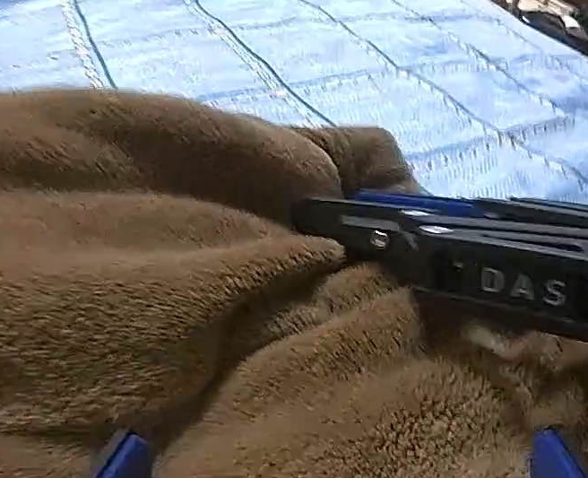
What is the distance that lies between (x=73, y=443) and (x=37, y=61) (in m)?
0.38

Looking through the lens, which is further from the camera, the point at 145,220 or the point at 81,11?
the point at 81,11

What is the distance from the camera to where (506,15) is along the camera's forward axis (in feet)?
2.39

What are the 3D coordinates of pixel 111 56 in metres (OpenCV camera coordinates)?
(-0.151, -0.151, 0.421)

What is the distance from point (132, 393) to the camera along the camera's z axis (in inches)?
4.76

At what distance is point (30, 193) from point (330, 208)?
9.2 cm

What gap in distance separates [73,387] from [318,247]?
0.08 meters

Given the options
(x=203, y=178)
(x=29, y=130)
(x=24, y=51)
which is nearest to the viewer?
(x=29, y=130)

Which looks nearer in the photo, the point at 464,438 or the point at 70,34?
the point at 464,438

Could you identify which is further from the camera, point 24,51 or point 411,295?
point 24,51

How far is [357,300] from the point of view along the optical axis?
15.4 cm

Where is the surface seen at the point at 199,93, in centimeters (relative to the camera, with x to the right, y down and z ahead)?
(-7.0, -10.6, 39.0)

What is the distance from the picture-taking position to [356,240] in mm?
169

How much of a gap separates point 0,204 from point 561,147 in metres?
0.40

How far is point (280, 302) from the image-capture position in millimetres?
151

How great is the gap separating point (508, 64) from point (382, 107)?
0.769 feet

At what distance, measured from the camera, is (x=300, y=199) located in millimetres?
185

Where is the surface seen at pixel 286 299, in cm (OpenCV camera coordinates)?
(-0.2, 1.7, 15.3)

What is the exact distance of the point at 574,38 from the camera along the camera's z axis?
1.33 meters

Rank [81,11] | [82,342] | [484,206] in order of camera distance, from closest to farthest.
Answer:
[82,342] → [484,206] → [81,11]

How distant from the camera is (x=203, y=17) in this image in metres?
0.51

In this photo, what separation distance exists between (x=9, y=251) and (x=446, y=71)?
467mm

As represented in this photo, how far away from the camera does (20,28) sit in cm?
44.9
